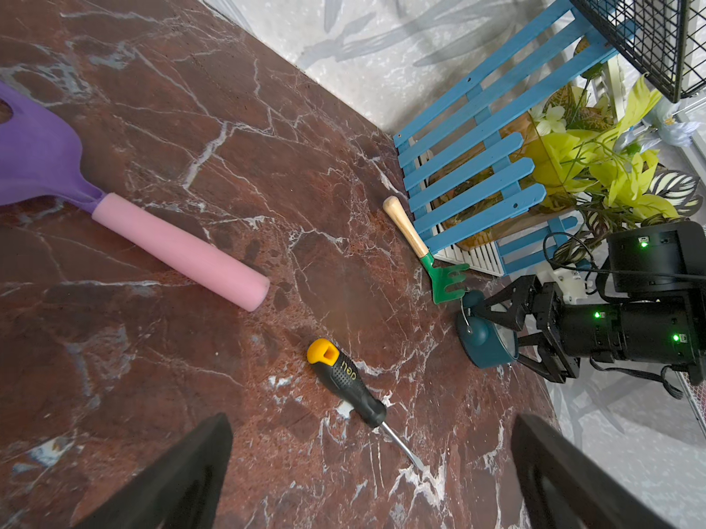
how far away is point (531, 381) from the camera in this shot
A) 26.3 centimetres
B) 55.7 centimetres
B
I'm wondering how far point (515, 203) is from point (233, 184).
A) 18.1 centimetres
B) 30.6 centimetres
B
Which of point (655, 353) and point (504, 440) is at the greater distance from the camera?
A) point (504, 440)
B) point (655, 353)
A
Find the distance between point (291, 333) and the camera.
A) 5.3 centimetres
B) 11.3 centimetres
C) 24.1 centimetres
C
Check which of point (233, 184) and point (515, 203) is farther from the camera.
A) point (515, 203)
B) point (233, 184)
A
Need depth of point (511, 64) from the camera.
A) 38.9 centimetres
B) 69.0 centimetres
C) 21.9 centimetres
A
